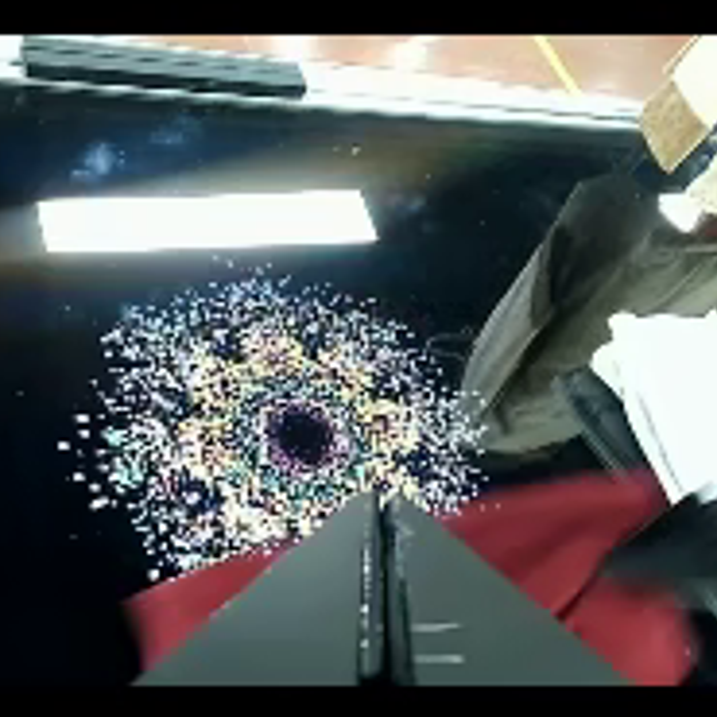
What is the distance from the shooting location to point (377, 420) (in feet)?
2.585

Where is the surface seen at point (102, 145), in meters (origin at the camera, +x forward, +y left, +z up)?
(0.861, 0.237, 0.198)

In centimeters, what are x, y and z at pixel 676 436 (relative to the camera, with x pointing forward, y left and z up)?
(86.5, -29.3, -7.2)

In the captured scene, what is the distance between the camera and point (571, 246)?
1.061 meters

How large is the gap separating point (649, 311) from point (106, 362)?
61.5 cm

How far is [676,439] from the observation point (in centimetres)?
86.2

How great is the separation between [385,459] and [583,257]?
420 mm

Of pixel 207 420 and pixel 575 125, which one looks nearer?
pixel 207 420

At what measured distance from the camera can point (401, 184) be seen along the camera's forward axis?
1008 millimetres

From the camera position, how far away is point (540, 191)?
1105 millimetres

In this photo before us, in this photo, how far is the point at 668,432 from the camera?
34.00 inches

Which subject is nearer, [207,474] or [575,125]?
[207,474]

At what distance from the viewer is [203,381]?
2.432 ft

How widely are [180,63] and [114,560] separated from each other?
22.39 inches

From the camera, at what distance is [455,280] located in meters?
0.943

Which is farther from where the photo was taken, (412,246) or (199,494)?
(412,246)

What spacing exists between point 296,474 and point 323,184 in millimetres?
357

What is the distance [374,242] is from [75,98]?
31.7cm

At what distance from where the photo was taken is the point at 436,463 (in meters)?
0.784

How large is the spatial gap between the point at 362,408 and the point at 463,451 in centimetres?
9.6

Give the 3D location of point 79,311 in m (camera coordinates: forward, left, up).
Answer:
(0.734, 0.221, 0.037)
